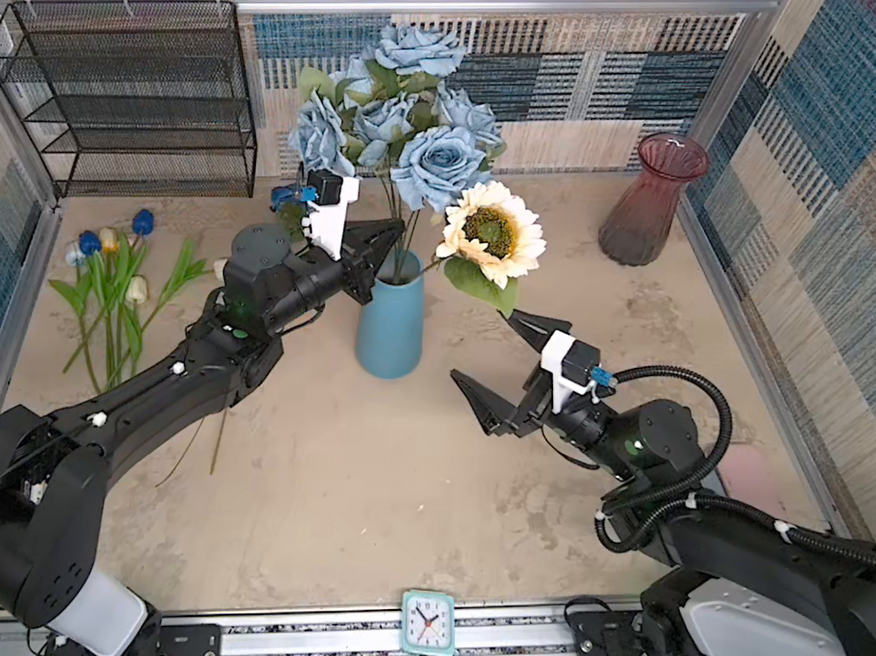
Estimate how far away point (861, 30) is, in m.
0.846
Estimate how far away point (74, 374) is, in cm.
98.4
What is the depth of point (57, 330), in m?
1.037
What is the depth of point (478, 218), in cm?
61.9
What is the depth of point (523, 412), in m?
0.670
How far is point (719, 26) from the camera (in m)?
1.057
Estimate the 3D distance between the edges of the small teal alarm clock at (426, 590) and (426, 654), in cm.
6.4
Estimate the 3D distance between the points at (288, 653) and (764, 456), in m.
0.673
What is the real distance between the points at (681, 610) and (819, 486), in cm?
44.4
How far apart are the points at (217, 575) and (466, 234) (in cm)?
53.0
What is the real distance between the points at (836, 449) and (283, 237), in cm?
83.4
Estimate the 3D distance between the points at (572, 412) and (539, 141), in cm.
68.5
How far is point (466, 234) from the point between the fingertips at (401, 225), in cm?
16.9
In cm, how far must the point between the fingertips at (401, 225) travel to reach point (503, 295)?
18.1
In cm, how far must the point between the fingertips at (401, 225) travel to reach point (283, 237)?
18.6
